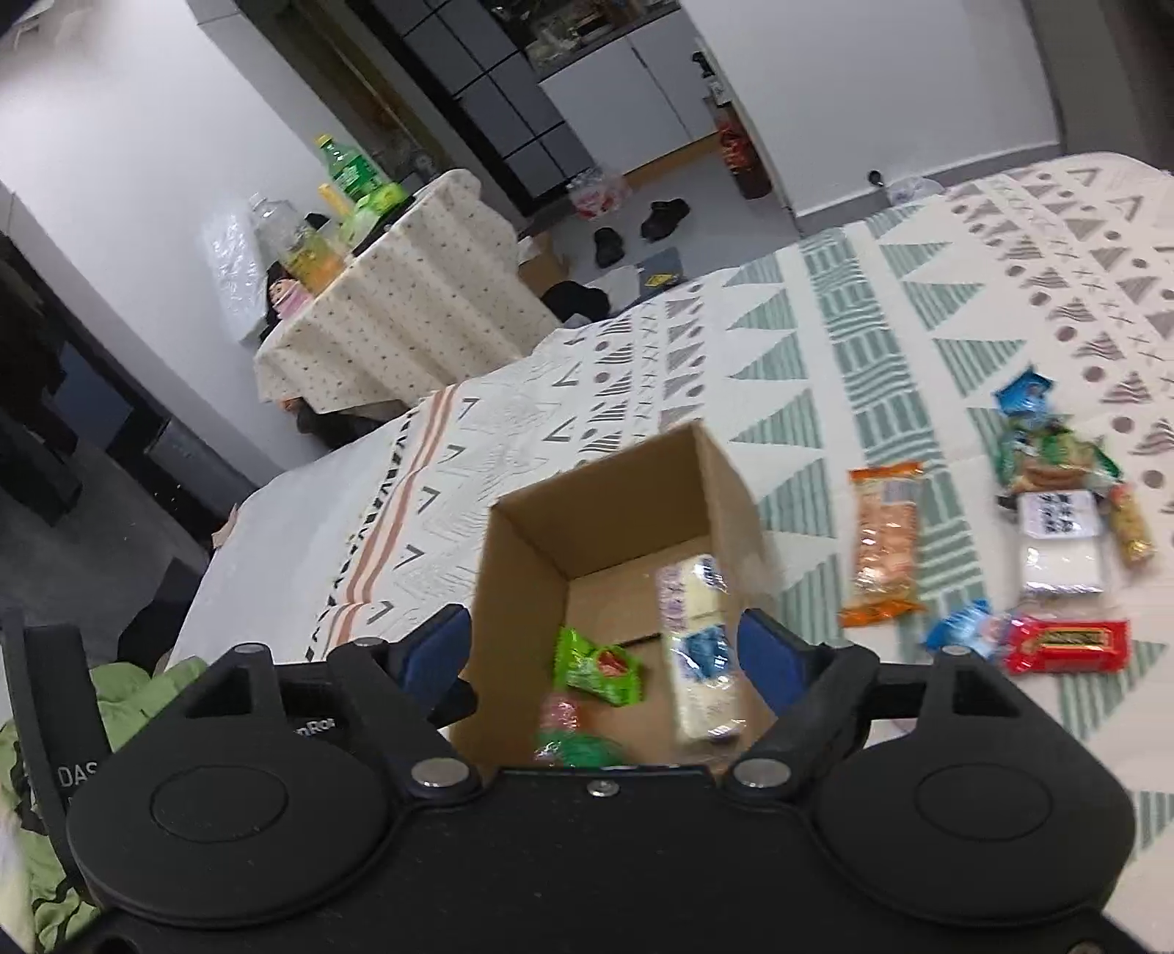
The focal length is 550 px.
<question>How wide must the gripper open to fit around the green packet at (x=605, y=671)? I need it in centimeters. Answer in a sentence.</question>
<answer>To grasp the green packet at (x=605, y=671), the gripper must open about 3.1 centimeters.</answer>
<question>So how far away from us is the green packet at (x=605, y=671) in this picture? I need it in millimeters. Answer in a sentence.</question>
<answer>The green packet at (x=605, y=671) has a depth from the camera of 321 millimeters.</answer>
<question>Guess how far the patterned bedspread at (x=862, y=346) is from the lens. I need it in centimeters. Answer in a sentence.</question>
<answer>Measured from the camera, the patterned bedspread at (x=862, y=346) is 41.1 centimeters away.</answer>
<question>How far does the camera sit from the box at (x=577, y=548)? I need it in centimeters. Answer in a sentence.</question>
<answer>From the lens, the box at (x=577, y=548) is about 39.0 centimeters away.</answer>
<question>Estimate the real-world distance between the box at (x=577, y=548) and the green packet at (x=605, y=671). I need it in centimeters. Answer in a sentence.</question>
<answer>The actual distance between the box at (x=577, y=548) and the green packet at (x=605, y=671) is close to 9.9 centimeters.</answer>
